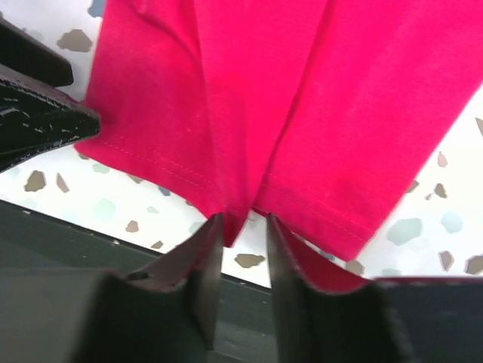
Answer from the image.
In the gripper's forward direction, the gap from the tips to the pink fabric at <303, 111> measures 4.2 centimetres.
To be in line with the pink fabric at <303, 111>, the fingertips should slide 2.9 centimetres right.
